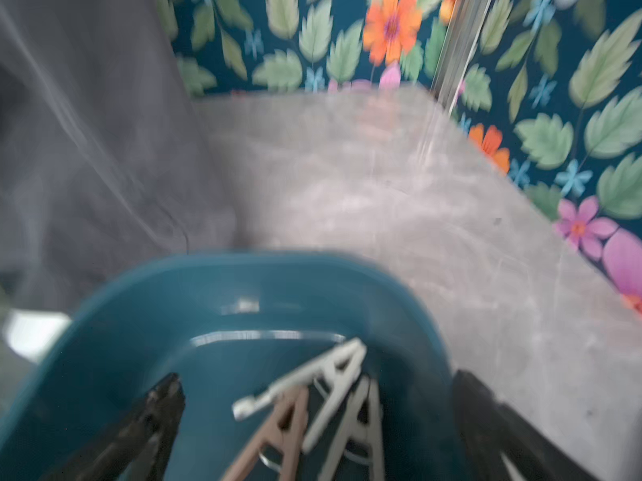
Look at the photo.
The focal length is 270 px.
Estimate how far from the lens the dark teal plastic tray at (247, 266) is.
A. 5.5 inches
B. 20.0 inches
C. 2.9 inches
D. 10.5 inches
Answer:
A
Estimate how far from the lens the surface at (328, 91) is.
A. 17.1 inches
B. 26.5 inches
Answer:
A
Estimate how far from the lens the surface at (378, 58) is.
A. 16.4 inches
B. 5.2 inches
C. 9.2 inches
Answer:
A
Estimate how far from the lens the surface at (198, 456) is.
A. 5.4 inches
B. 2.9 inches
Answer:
A
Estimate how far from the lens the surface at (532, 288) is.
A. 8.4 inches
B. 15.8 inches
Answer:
A
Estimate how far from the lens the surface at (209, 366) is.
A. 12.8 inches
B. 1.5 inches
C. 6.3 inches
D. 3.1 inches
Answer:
C
